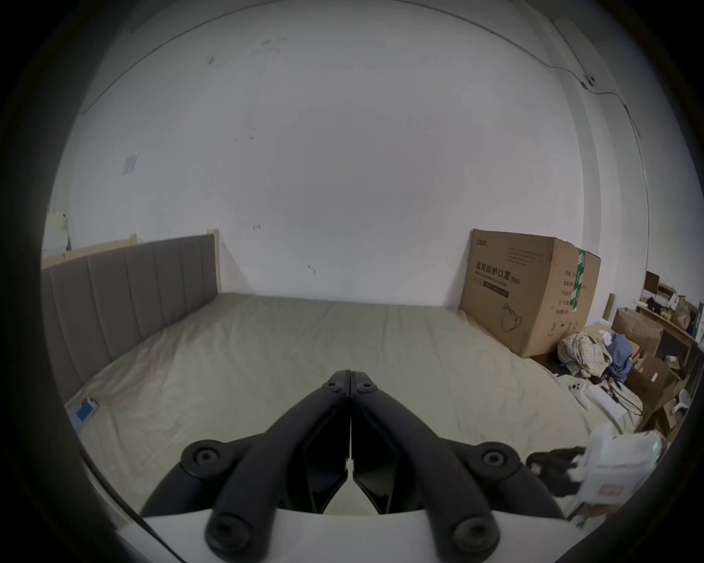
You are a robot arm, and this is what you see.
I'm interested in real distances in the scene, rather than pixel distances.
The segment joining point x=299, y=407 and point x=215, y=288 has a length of 49.6 inches.
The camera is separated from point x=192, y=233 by 41.4 inches.
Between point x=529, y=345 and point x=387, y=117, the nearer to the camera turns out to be point x=529, y=345.
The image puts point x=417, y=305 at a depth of 46.4 inches.
